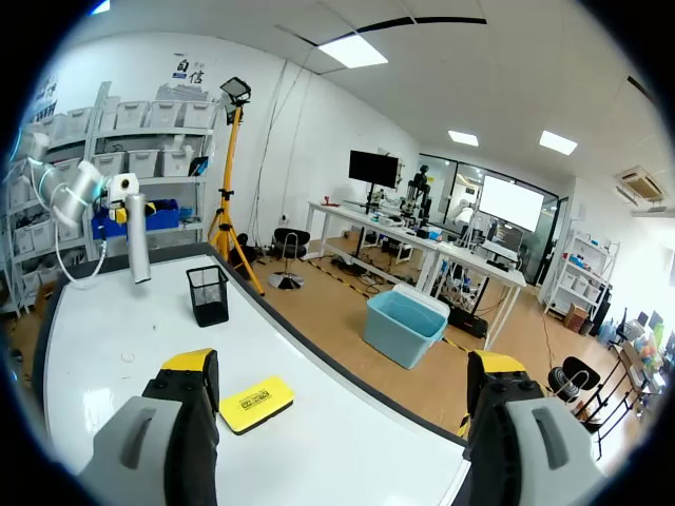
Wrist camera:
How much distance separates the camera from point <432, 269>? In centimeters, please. 176.3
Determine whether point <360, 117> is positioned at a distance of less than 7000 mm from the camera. yes
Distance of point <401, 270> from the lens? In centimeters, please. 318.4
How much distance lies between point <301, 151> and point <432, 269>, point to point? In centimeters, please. 230.8
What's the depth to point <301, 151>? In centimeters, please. 279.5
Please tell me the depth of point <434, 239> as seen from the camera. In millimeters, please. 1867
